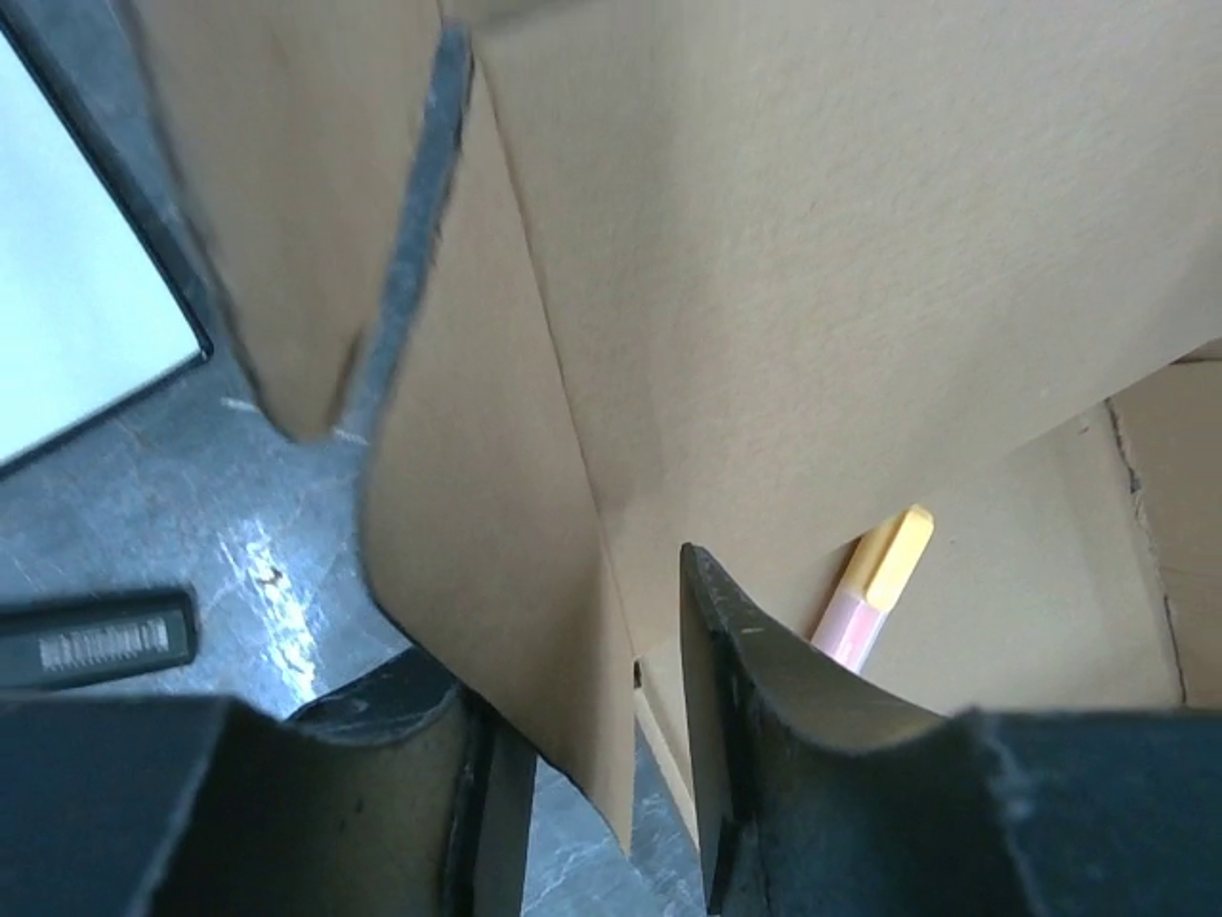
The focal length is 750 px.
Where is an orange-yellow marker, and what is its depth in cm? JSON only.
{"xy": [888, 553], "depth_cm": 29.2}
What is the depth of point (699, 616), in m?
0.107
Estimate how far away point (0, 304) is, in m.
0.208
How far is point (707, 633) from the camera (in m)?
0.097
